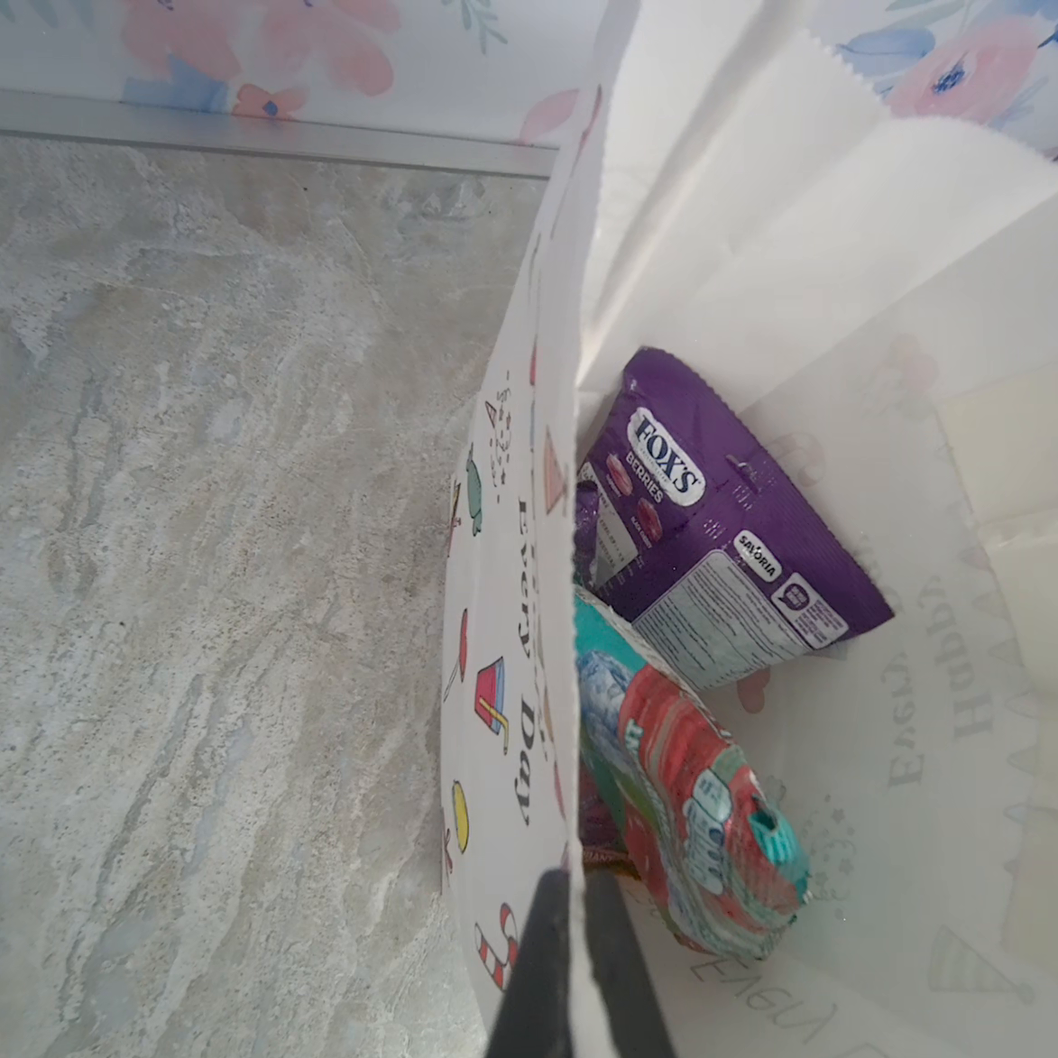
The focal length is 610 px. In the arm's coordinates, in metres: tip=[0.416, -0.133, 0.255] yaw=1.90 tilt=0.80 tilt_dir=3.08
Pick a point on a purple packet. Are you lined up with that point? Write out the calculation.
Purple packet: at (730, 576)
Where the gripper would land if it went straight down: (466, 819)
Error right in the picture ≈ 0.087 m
Error up in the picture ≈ 0.072 m
Picture right, in the arm's axes = (cos(yaw), sin(yaw)) = (cos(1.90), sin(1.90)) = (-0.323, 0.946)
Picture up, in the arm's axes = (-sin(yaw), cos(yaw)) = (-0.946, -0.323)
Move = error right × picture right + error up × picture up = 0.087 × (-0.323, 0.946) + 0.072 × (-0.946, -0.323) = (-0.096, 0.059) m
Target = tip + move = (0.416, -0.133) + (-0.096, 0.059) = (0.320, -0.074) m
Distance to move = √((-0.096)² + 0.059²) = 0.113 m
Lined up (within 0.02 m)? 0.113 ≥ 0.02, so no
